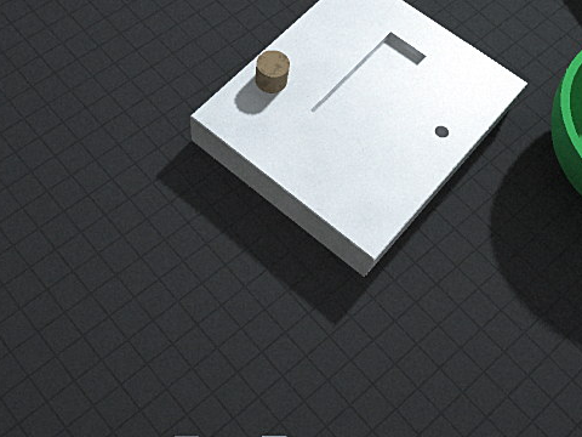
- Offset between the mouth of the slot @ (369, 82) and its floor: 4 millimetres
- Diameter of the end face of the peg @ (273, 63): 15 millimetres
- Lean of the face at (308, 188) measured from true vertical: 90°
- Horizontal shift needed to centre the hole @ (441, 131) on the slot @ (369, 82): 40 millimetres
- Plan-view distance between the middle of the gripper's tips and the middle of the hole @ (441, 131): 174 millimetres
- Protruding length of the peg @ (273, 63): 11 millimetres
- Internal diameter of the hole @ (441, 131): 6 millimetres
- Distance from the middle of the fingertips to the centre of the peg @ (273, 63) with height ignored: 173 millimetres
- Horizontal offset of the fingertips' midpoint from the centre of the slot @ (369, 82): 183 millimetres
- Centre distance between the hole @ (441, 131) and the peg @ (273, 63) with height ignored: 79 millimetres
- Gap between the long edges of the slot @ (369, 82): 21 millimetres
